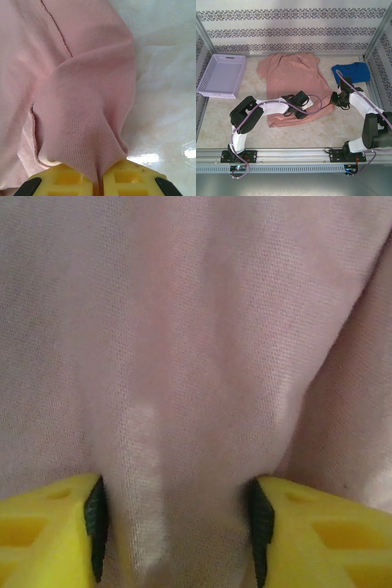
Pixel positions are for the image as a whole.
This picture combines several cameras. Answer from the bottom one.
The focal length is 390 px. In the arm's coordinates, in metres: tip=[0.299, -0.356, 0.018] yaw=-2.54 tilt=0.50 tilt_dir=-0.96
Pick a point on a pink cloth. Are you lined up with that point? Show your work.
Pink cloth: pixel (182, 359)
Going straight down, the gripper lands at: (179, 495)
Offset right in the image ≈ 0.000 m
Offset up in the image ≈ 0.032 m
Image right, in the arm's axes = (cos(yaw), sin(yaw)) = (cos(-2.54), sin(-2.54)) = (-0.824, -0.566)
Image up, in the arm's axes = (-sin(yaw), cos(yaw)) = (0.566, -0.824)
Move = offset right × image right + offset up × image up = 0.000 × (-0.824, -0.566) + 0.032 × (0.566, -0.824) = (0.018, -0.026) m
Target = tip + move = (0.299, -0.356) + (0.018, -0.026) = (0.317, -0.382) m
Length of the move = √(0.018² + (-0.026)²) = 0.032 m
Lined up (within 0.02 m)? 0.032 ≥ 0.02, so no
